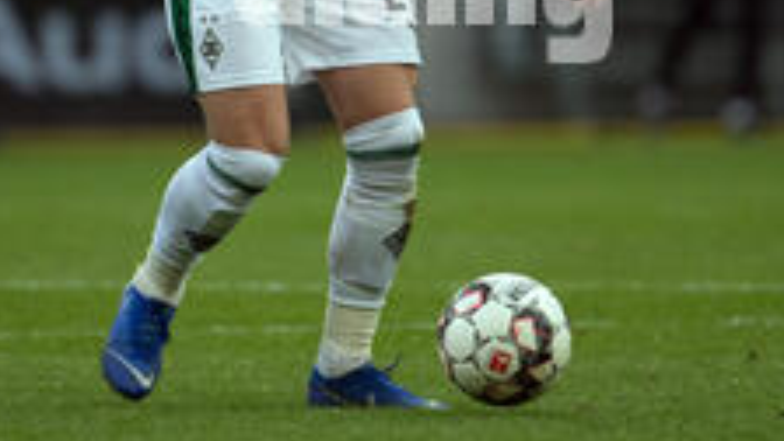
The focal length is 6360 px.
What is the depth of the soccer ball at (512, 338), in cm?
1357.0
